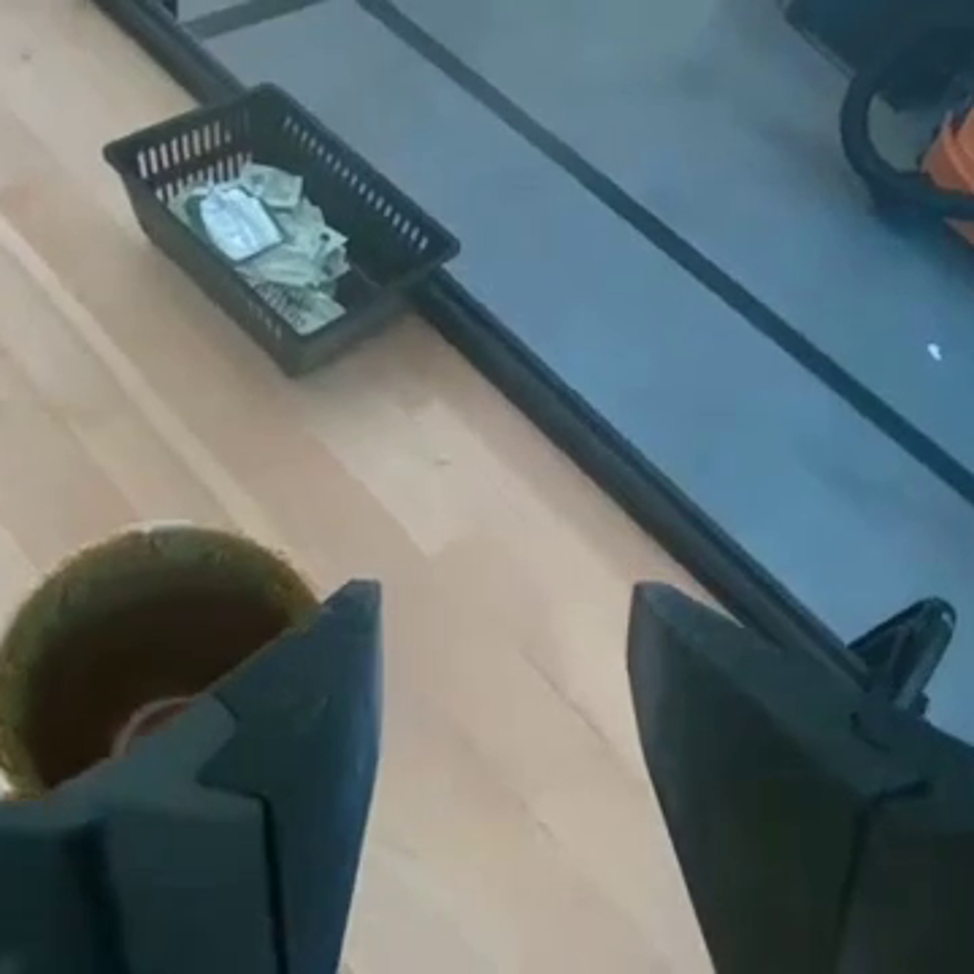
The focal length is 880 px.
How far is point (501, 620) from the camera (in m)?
0.406
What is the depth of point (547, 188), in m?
1.934
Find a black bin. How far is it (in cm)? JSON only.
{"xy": [196, 150], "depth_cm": 47.7}
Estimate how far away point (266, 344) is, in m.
0.446
